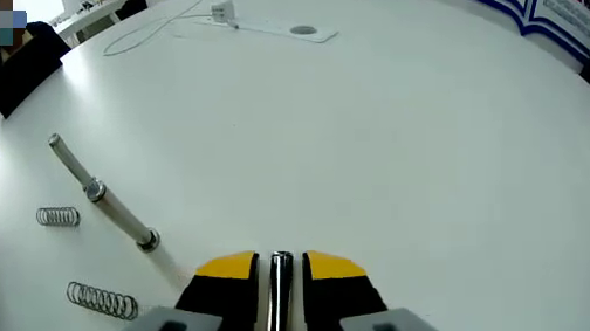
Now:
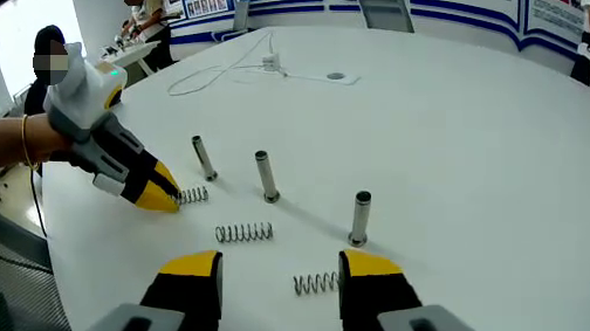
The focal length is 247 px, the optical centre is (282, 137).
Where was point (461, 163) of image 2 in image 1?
[483, 202]
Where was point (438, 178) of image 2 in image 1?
[444, 234]
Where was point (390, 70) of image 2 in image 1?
[380, 29]
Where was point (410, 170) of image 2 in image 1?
[398, 214]
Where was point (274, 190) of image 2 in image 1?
[143, 237]
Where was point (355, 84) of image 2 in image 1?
[325, 42]
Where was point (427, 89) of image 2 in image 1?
[432, 61]
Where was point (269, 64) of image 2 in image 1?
[219, 14]
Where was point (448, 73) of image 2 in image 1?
[457, 44]
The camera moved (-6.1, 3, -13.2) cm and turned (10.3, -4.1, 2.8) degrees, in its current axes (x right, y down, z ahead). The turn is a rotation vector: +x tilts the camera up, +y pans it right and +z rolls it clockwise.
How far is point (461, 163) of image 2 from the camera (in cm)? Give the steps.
Same point in image 1: (483, 202)
Lens distortion: too large to triangulate
Estimated depth ≈ 24.0 cm
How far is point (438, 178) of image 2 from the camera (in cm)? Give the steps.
Same point in image 1: (444, 234)
Lens distortion: too large to triangulate
Estimated depth ≈ 23.1 cm
